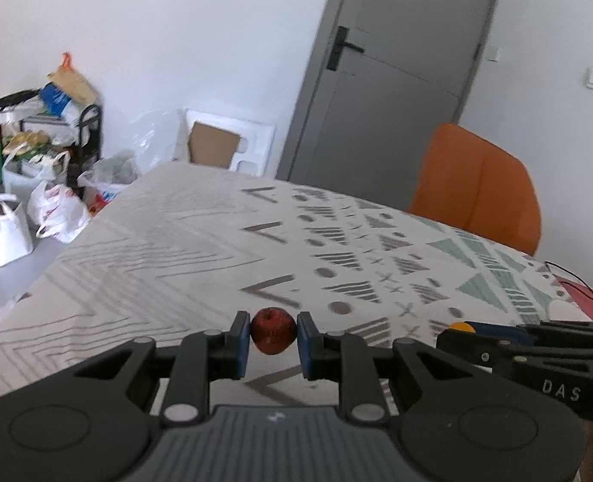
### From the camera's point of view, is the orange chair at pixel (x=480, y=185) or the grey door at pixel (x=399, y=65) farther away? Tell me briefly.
The grey door sits farther back.

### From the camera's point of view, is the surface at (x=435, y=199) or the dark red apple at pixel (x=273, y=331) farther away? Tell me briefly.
The surface at (x=435, y=199) sits farther back.

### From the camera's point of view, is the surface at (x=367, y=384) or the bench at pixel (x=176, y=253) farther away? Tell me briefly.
The bench at pixel (x=176, y=253) sits farther back.

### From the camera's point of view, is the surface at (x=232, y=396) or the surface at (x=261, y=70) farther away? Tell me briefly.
The surface at (x=261, y=70) sits farther back.

